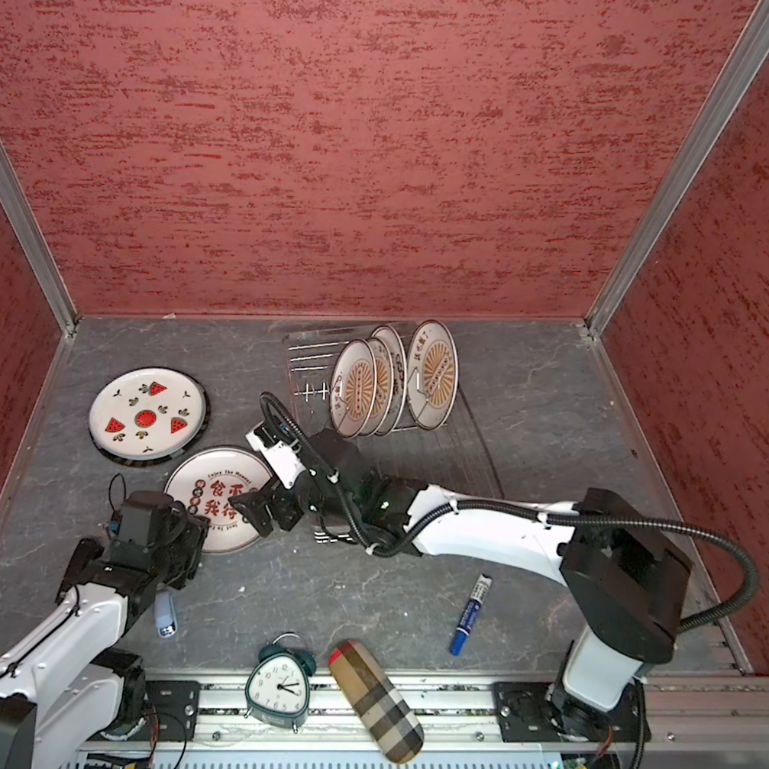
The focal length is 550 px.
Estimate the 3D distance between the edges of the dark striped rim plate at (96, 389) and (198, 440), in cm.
23.1
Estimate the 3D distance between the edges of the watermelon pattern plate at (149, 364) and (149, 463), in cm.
21.3
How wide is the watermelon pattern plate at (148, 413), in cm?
22.1
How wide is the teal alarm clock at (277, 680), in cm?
8.7
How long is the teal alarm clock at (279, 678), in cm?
12.4
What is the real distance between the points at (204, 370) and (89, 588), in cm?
59.7
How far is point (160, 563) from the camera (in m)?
0.73
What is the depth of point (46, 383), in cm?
119.1
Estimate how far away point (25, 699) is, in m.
0.43
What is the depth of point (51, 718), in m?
0.53
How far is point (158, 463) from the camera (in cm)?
97.8
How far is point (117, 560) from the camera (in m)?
0.69
